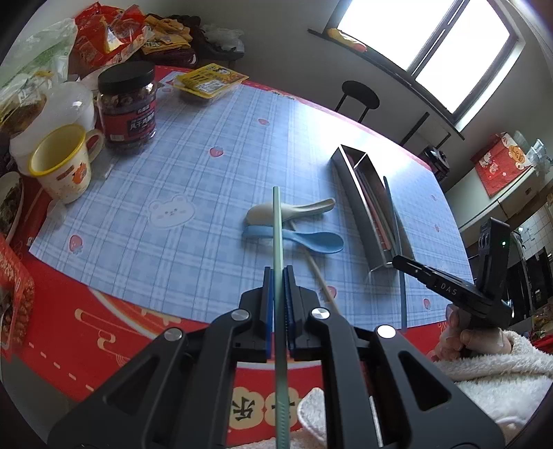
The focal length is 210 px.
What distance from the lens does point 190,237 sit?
260mm

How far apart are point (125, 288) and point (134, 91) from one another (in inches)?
10.25

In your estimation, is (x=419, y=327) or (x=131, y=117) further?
(x=419, y=327)

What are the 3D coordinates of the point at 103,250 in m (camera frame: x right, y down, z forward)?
(-0.221, 0.036, 0.204)

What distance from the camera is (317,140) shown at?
1.579 feet

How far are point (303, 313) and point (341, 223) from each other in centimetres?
30.3

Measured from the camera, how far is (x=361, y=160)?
48.0 cm

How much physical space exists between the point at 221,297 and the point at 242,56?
114.3cm

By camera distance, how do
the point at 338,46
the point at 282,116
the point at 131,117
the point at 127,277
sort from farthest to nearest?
1. the point at 338,46
2. the point at 282,116
3. the point at 131,117
4. the point at 127,277

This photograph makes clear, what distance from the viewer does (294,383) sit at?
0.671ft

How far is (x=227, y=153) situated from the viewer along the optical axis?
35.9 centimetres

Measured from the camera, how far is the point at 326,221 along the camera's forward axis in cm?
35.4

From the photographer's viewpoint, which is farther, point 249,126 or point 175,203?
point 249,126

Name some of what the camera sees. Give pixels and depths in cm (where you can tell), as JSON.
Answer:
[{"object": "black stool", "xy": [359, 94], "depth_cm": 102.4}, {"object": "light blue spoon", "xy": [311, 240], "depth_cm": 31.2}, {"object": "dark-lidded jar", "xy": [126, 107], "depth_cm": 21.2}, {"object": "pale green chopstick", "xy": [277, 227]}, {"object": "cream spoon", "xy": [266, 212], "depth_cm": 29.5}]

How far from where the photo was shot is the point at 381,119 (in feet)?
4.30

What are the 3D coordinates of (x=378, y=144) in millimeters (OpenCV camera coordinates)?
(343, -261, 624)

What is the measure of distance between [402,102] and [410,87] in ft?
0.47

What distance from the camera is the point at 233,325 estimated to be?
0.07m
